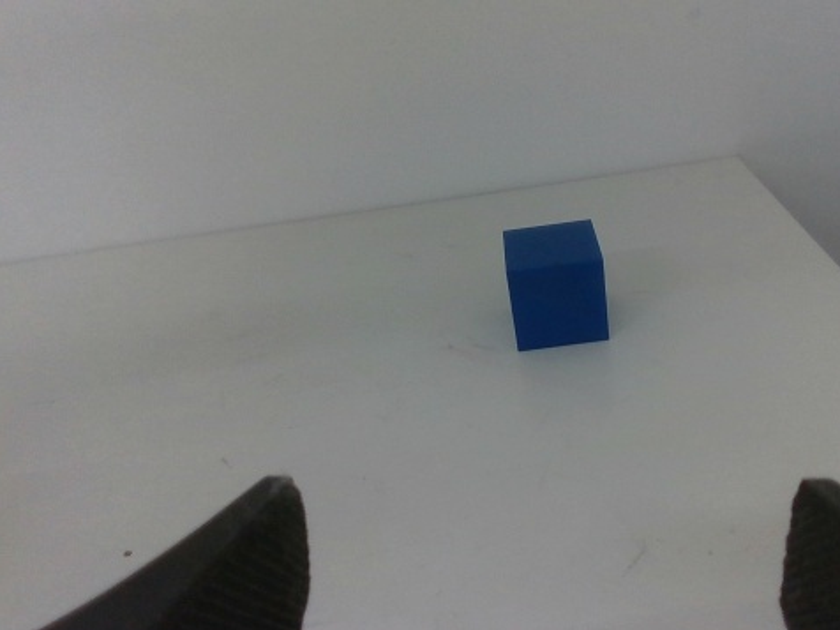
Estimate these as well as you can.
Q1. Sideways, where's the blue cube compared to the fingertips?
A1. 0.7 inches to the right, approximately.

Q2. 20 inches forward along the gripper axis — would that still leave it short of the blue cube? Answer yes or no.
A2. No

